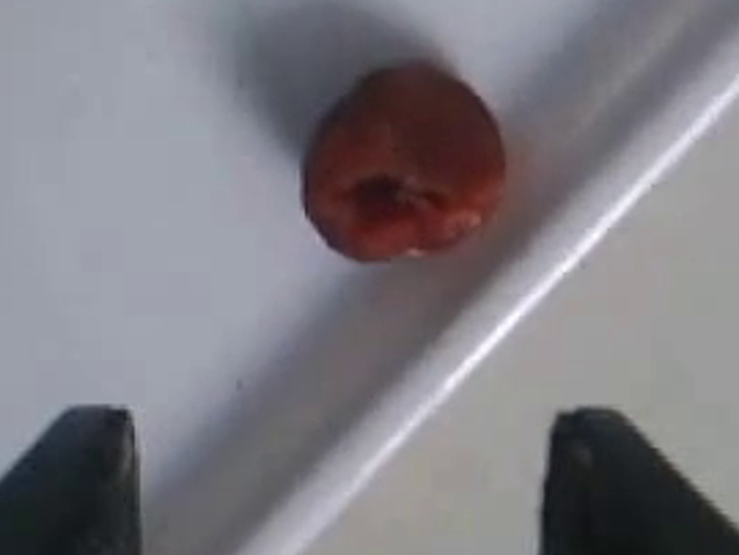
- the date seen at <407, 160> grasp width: 2.7 cm
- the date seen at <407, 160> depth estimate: 16.6 cm
